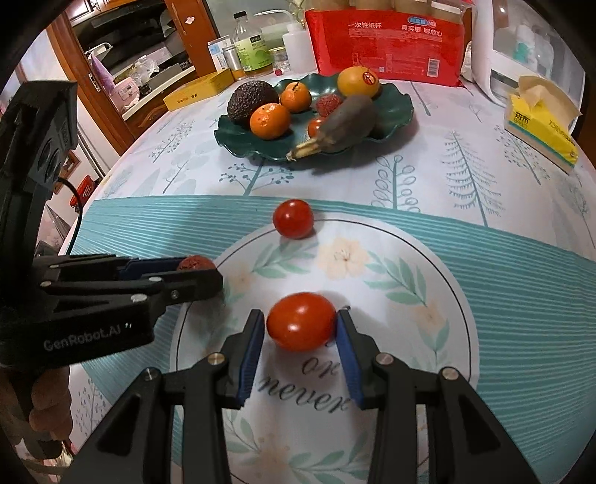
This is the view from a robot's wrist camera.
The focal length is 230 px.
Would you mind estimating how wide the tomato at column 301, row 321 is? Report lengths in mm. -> 35mm
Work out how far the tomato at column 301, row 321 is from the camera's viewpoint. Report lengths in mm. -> 106mm
